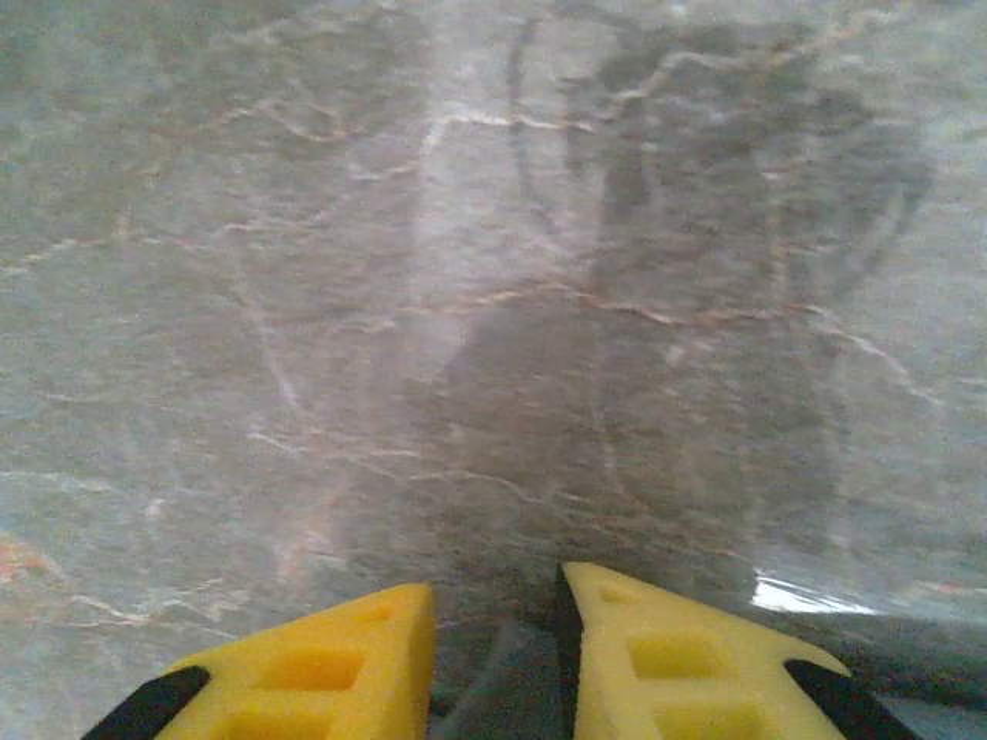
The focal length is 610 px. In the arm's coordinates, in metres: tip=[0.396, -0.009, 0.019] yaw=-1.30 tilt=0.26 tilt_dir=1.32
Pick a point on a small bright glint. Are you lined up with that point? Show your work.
Small bright glint: at (802, 594)
Where the gripper would land: (501, 574)
Gap right in the picture ≈ 0.045 m
Gap up in the picture ≈ 0.004 m
Picture right, in the arm's axes = (cos(yaw), sin(yaw)) = (cos(-1.30), sin(-1.30)) = (0.267, -0.964)
Picture up, in the arm's axes = (-sin(yaw), cos(yaw)) = (0.964, 0.267)
Move = gap right × picture right + gap up × picture up = 0.045 × (0.267, -0.964) + 0.004 × (0.964, 0.267) = (0.016, -0.042) m
New position = tip + move = (0.396, -0.009) + (0.016, -0.042) = (0.412, -0.051) m
Length of the move = √(0.016² + (-0.042)²) = 0.045 m
Lined up (within 0.02 m)? 0.045 ≥ 0.02, so no
